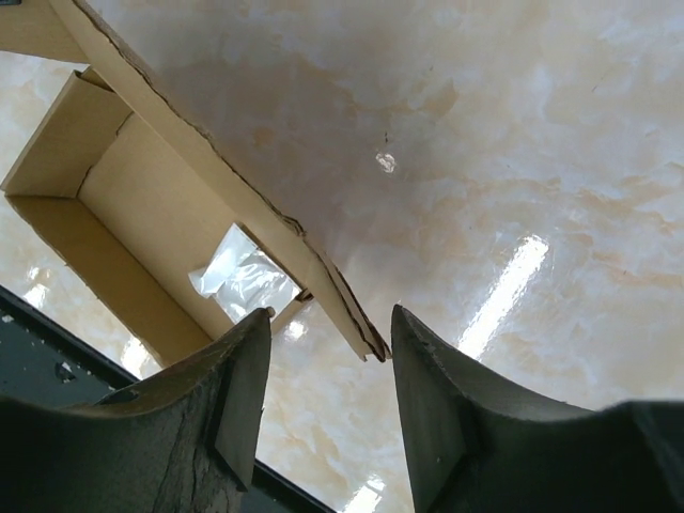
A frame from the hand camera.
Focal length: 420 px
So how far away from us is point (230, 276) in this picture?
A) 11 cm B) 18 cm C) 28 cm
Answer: C
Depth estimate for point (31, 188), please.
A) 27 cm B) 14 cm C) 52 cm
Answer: A
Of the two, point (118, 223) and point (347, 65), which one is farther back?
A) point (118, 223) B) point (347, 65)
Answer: A
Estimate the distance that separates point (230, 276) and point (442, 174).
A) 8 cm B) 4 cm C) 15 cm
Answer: C
